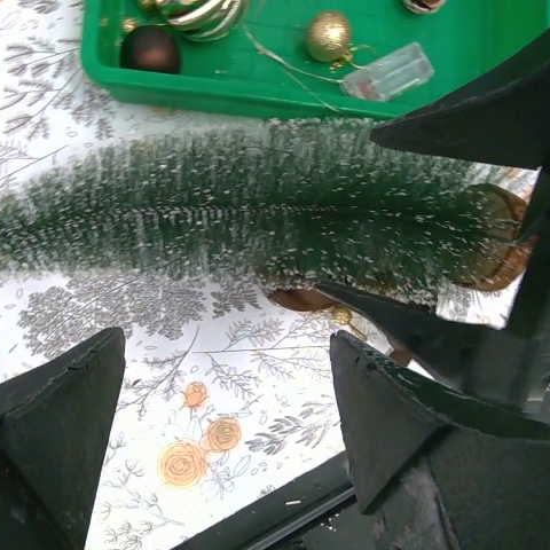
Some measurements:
> Give me the fingertip distance to the green tray at 240,97. Use inches.
8.9 inches
